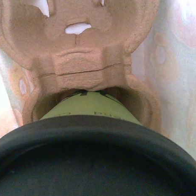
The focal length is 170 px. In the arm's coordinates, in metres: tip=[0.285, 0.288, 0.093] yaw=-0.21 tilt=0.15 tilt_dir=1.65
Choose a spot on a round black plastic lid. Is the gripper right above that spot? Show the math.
Round black plastic lid: pixel (82, 164)
Spot straight below the gripper: (85, 111)
Offset right in the picture: about 0.001 m
Offset up in the picture: about 0.025 m (measured parallel to the ground, though from here the point appears below the landing spot)
Picture right, in the arm's axes = (cos(yaw), sin(yaw)) = (cos(-0.21), sin(-0.21)) = (0.978, -0.208)
Picture up, in the arm's axes = (-sin(yaw), cos(yaw)) = (0.208, 0.978)
Move = offset right * picture right + offset up * picture up = 0.001 * (0.978, -0.208) + 0.025 * (0.208, 0.978) = (0.006, 0.024) m
New position = tip + move = (0.285, 0.288) + (0.006, 0.024) = (0.291, 0.312) m
Length of the move = sqrt(0.006^2 + 0.024^2) = 0.025 m
Lined up (within 0.02 m)? 0.025 >= 0.02, so no
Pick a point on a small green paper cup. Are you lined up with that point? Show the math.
Small green paper cup: pixel (88, 107)
Spot straight below the gripper: (85, 111)
Offset right in the picture: about 0.003 m
Offset up in the picture: about 0.031 m
Picture right, in the arm's axes = (cos(yaw), sin(yaw)) = (cos(-0.21), sin(-0.21)) = (0.978, -0.208)
Picture up, in the arm's axes = (-sin(yaw), cos(yaw)) = (0.208, 0.978)
Move = offset right * picture right + offset up * picture up = 0.003 * (0.978, -0.208) + 0.031 * (0.208, 0.978) = (0.009, 0.030) m
New position = tip + move = (0.285, 0.288) + (0.009, 0.030) = (0.294, 0.318) m
Length of the move = sqrt(0.009^2 + 0.030^2) = 0.031 m
Lined up (within 0.02 m)? 0.031 >= 0.02, so no
